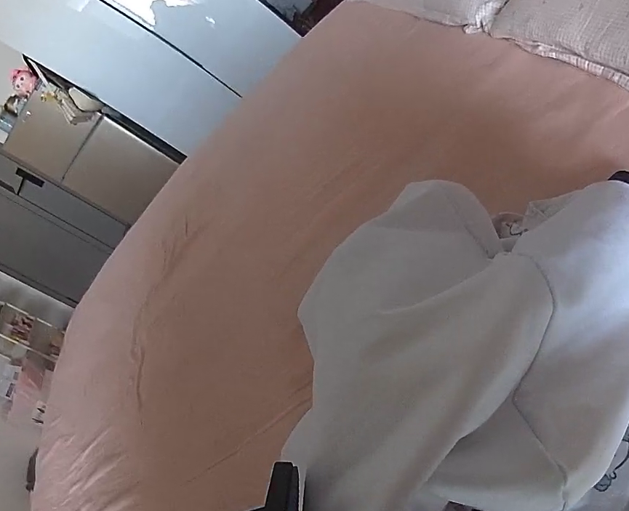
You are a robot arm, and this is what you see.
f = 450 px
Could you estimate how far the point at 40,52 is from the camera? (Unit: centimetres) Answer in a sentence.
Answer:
The z-distance from the camera to the point at 40,52 is 157.1 centimetres.
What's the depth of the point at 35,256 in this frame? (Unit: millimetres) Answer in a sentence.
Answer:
Relative to the camera, the point at 35,256 sits at a depth of 2643 millimetres.
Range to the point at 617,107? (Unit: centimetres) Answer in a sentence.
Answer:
The point at 617,107 lies at roughly 32.1 centimetres from the camera.
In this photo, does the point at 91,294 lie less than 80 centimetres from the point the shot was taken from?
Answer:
No.
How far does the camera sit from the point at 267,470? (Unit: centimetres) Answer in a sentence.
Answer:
The camera sees the point at 267,470 at a depth of 38.0 centimetres.
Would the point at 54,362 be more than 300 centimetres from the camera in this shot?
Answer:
No.
